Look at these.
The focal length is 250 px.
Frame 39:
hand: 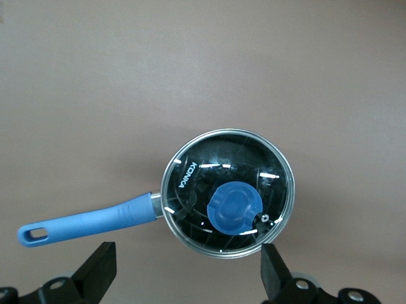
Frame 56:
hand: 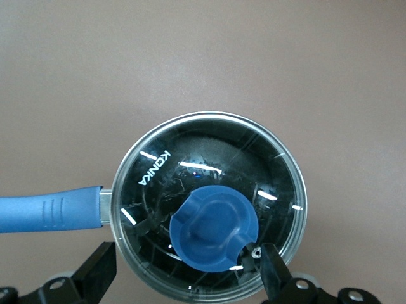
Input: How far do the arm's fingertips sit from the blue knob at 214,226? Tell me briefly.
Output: My estimate: 0.023 metres.
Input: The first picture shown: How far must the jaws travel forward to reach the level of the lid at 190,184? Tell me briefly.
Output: 0.134 metres forward.
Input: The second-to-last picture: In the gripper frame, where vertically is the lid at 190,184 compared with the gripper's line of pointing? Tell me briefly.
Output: Just 0.015 metres up.
